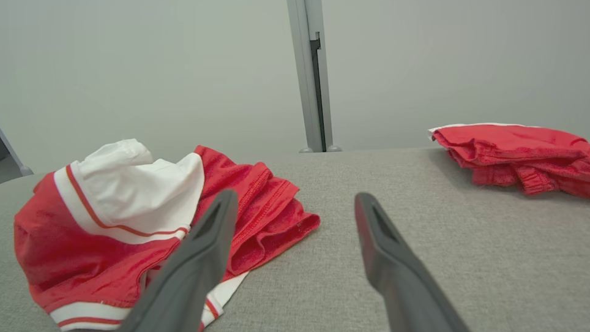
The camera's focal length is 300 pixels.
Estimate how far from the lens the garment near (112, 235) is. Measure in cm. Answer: 22 cm.
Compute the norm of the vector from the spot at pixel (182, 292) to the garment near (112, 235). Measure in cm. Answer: The distance is about 19 cm.
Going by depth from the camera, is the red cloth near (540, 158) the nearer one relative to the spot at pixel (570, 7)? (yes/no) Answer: yes
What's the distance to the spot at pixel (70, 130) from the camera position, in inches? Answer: Around 34 in.
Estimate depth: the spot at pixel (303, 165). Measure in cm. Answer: About 40 cm from the camera.
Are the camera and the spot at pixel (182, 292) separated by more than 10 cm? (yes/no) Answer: no
